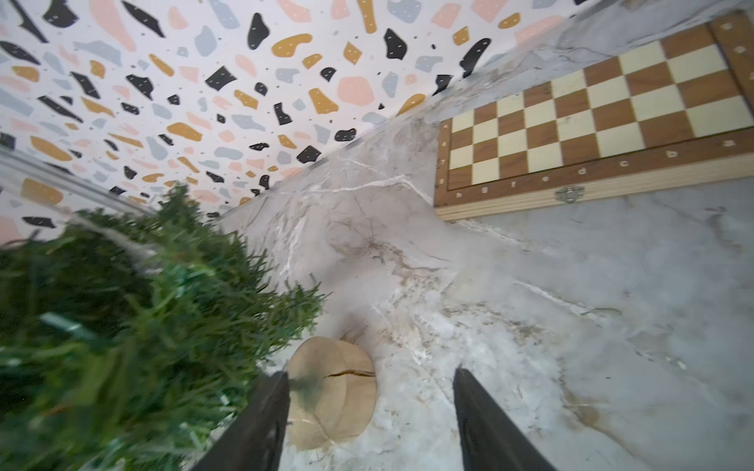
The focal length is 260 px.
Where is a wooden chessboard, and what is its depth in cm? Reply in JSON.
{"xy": [613, 130], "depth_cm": 21.7}
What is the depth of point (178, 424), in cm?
10.3
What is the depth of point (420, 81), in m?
0.43
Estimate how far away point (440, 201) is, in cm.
28.9
